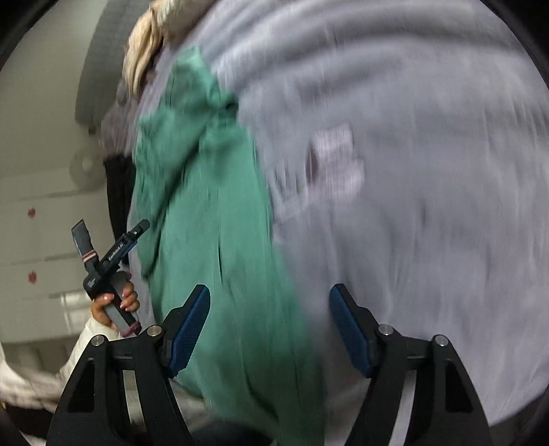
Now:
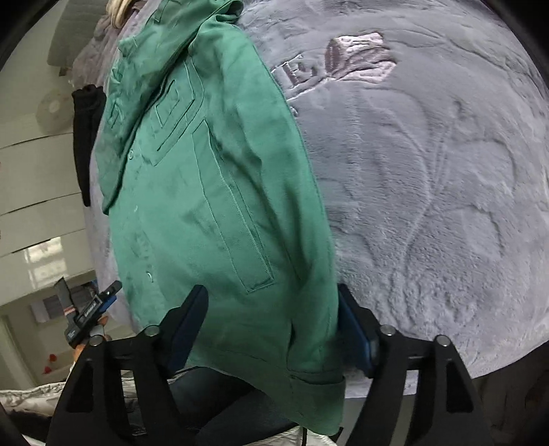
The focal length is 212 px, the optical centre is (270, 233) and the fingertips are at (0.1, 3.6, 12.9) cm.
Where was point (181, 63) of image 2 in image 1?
[193, 160]
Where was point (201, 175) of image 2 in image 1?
[220, 263]
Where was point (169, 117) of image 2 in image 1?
[191, 207]
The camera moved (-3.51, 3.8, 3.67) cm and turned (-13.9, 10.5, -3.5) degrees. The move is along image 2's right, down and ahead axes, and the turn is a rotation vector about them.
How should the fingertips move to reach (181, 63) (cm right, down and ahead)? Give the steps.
In image 1: (193, 160)
Lens distortion: too large to triangulate
Estimated depth: about 17.3 cm
Right of the camera: about -10.6 cm
Down from the camera: about -20.2 cm
Offset = (right, down, depth) - fingertips = (-10.6, -20.2, 17.3) - (0.1, 3.6, 12.9) = (-10.7, -23.8, 4.4) cm
Is that point where the fingertips would close? no
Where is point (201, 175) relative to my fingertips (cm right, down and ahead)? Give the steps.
In image 1: (220, 263)
Lens distortion: too large to triangulate
Estimated depth: about 16.6 cm
Right of the camera: about -5.8 cm
Down from the camera: about -4.9 cm
Offset = (right, down, depth) - fingertips = (-5.8, -4.9, 16.6) - (0.1, 3.6, 12.9) = (-5.9, -8.5, 3.7) cm
Is that point where the fingertips would close? no
